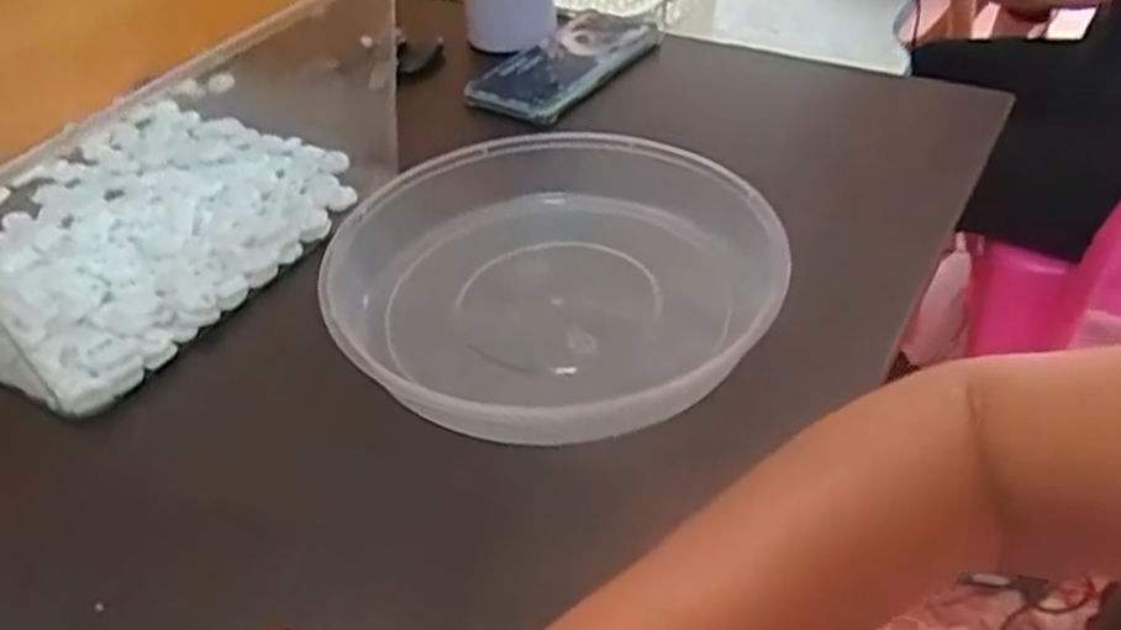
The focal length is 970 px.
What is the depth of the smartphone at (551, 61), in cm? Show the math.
Edges: (500, 114), (659, 15)
Actual span parallel to the image plane ~ 14.1 cm
Span in the image = sqrt((659 - 500)**2 + (114 - 15)**2) = 187 px
Depth = focal length * actual span / span in the image = 970 * 14.1 / 187 = 73.1 cm
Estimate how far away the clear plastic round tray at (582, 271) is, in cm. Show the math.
Edges: (316, 286), (789, 286)
Actual span parallel to the image plane ~ 24.7 cm
Span in the image = 789 - 316 = 473 px
Depth = focal length * actual span / span in the image = 970 * 24.7 / 473 = 50.7 cm
